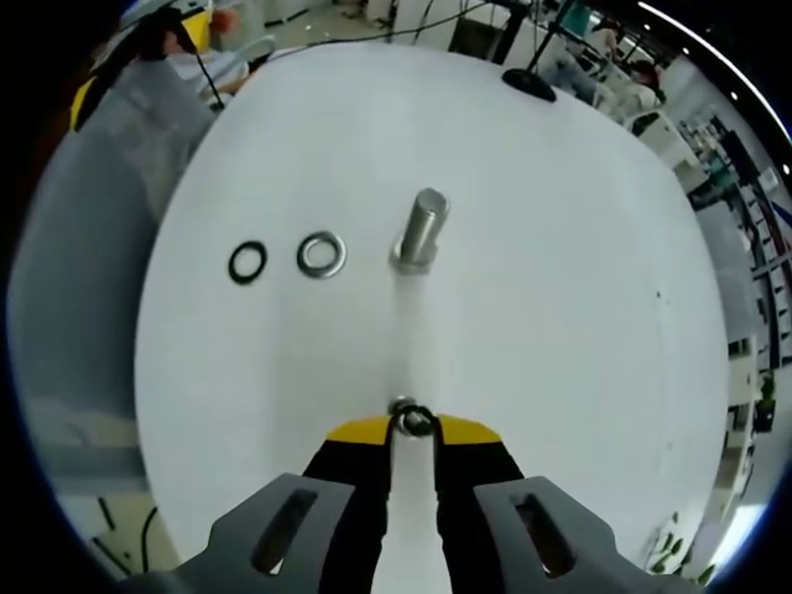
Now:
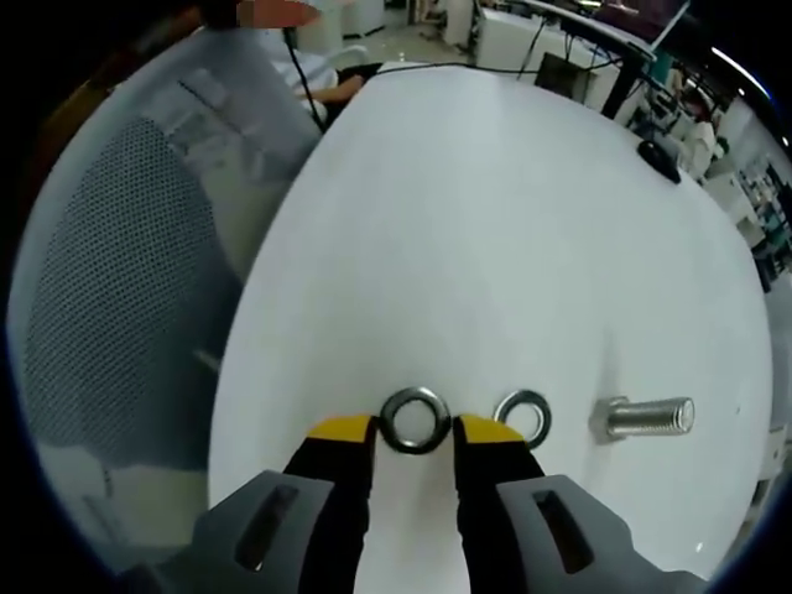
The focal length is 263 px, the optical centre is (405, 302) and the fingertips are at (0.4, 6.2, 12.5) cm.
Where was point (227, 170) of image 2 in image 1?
[153, 163]
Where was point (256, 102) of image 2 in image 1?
[173, 107]
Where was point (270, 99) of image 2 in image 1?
[182, 103]
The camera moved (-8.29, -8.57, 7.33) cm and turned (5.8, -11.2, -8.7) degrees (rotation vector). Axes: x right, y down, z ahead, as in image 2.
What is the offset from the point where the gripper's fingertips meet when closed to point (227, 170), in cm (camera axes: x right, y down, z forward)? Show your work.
Match in image 1: (153, 163)
Lens distortion: too large to triangulate
Depth by eye ~ 16.5 cm
Right of the camera ~ -15.2 cm
Down from the camera ~ -11.3 cm
Offset = (right, down, depth) - fingertips = (-15.2, -11.3, 16.5) - (0.4, 6.2, 12.5) = (-15.6, -17.5, 4.0) cm
Is that point where the fingertips would close? no
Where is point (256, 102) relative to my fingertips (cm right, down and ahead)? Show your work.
Match in image 1: (173, 107)
Lens distortion: too large to triangulate
Depth by eye ~ 14.4 cm
Right of the camera ~ -12.3 cm
Down from the camera ~ -16.7 cm
Offset = (right, down, depth) - fingertips = (-12.3, -16.7, 14.4) - (0.4, 6.2, 12.5) = (-12.7, -22.9, 1.9) cm
Is that point where the fingertips would close? no
